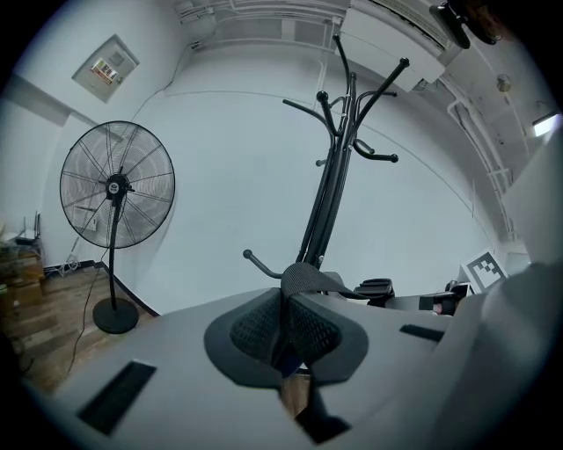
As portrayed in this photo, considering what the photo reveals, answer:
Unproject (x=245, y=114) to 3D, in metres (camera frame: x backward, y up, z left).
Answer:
(-0.912, 0.910, 0.314)

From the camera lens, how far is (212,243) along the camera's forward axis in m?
0.812

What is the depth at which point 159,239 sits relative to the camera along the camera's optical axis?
0.800m

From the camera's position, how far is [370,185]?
3.005ft

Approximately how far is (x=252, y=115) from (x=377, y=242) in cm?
142.5

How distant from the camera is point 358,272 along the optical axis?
854 millimetres

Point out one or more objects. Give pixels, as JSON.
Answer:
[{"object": "strap", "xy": [304, 279]}]

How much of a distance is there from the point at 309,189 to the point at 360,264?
2.121 ft

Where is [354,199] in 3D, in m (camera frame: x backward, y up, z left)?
(-0.894, 0.176, -0.521)

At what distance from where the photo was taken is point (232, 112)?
91.0cm

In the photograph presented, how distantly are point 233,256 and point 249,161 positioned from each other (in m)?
0.655

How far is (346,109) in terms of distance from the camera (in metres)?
0.273

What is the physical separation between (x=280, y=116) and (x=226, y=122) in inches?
17.57

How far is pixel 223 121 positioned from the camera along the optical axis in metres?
0.898

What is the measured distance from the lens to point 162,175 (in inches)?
29.57
